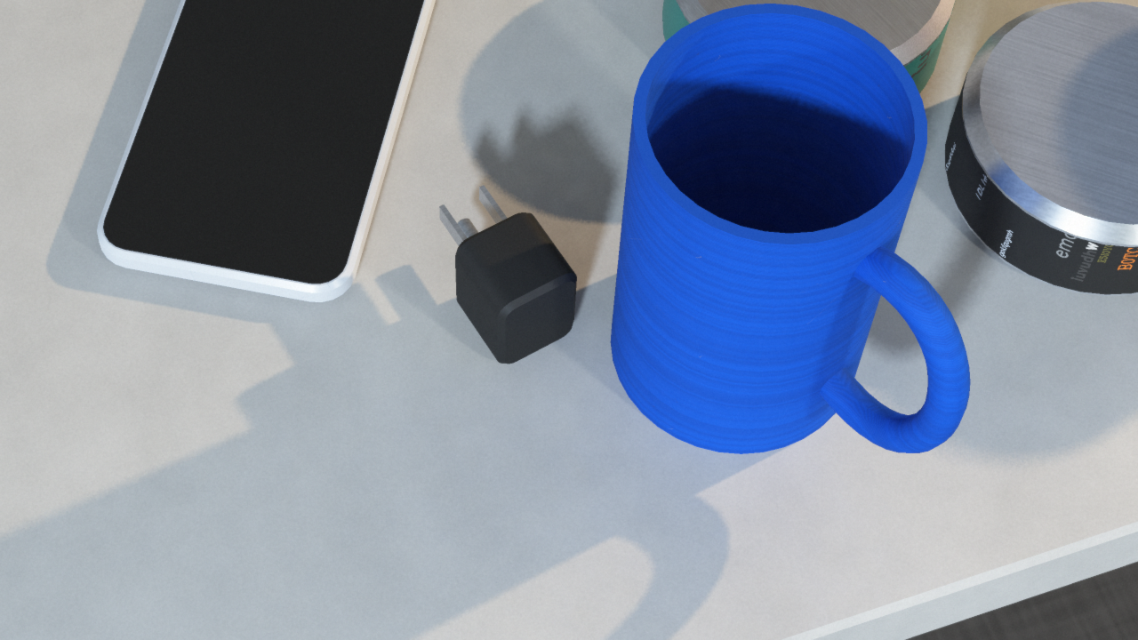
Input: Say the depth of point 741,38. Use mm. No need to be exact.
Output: I'd estimate 500 millimeters.
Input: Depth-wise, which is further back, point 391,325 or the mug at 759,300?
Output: I think point 391,325.
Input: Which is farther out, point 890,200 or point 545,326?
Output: Probably point 545,326.
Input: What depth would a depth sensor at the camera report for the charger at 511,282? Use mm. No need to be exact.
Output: It's roughly 538 millimeters from the lens.
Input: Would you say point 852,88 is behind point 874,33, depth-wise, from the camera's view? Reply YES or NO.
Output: NO
